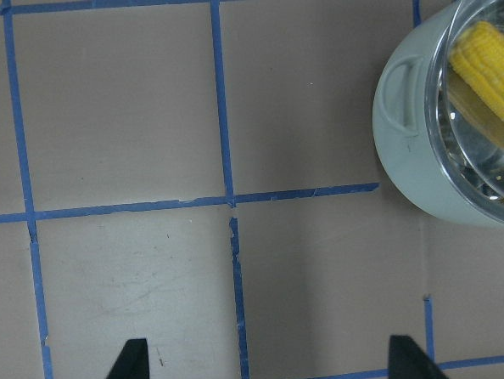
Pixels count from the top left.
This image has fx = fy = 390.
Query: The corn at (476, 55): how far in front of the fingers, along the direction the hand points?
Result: 0.251 m
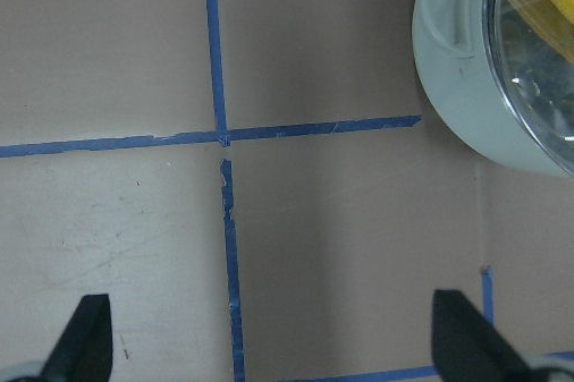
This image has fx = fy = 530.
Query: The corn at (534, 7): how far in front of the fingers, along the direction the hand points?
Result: 0.299 m
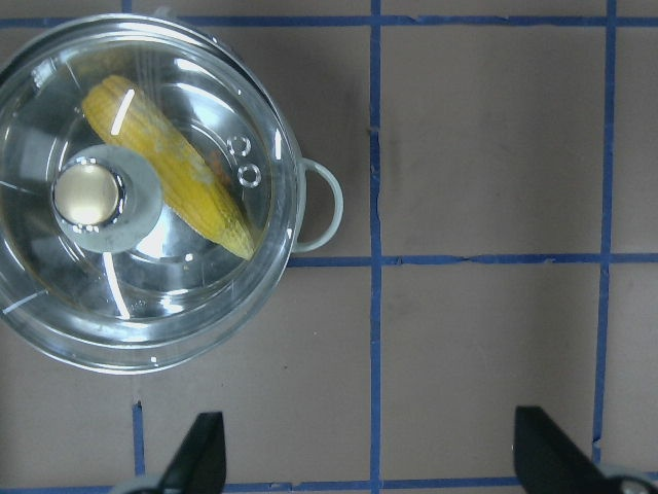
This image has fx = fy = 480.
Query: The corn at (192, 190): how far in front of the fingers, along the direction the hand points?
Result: 0.232 m
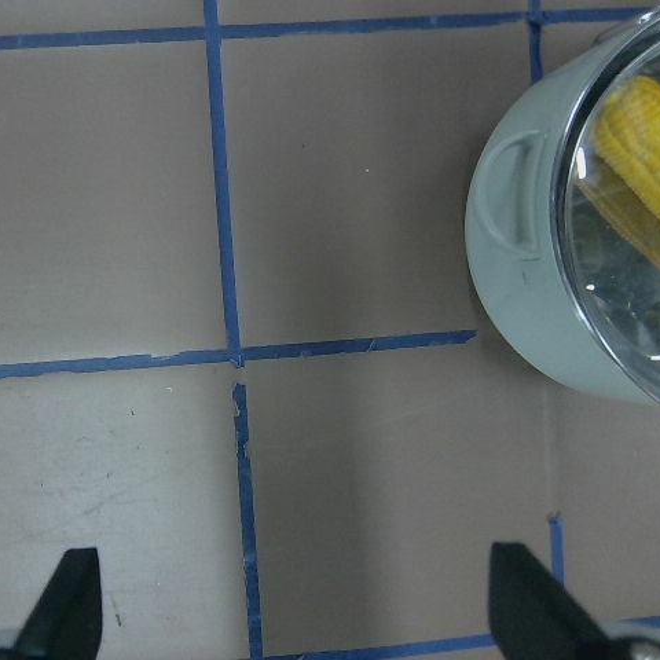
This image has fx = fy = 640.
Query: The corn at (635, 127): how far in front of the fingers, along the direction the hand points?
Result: 0.252 m
